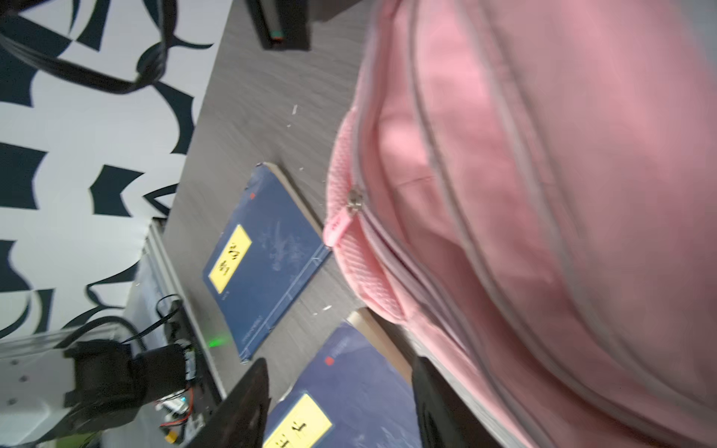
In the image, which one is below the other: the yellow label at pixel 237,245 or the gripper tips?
In the image, the gripper tips are below the yellow label at pixel 237,245.
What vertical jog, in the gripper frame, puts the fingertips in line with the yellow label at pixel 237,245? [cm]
The up/down offset of the yellow label at pixel 237,245 from the tool axis, in the tool frame, is 7.1 centimetres down.
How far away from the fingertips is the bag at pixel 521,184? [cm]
Around 11.1 centimetres to the bag at pixel 521,184.
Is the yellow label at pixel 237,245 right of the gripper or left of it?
My answer: left.
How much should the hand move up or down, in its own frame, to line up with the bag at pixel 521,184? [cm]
The TCP, moving up or down in gripper coordinates to center on the bag at pixel 521,184, needs to go 5.1 centimetres up.
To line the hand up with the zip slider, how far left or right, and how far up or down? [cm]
0.3 centimetres to the left and 1.6 centimetres up should do it.
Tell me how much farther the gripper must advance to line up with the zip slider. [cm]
7.9 centimetres or so.
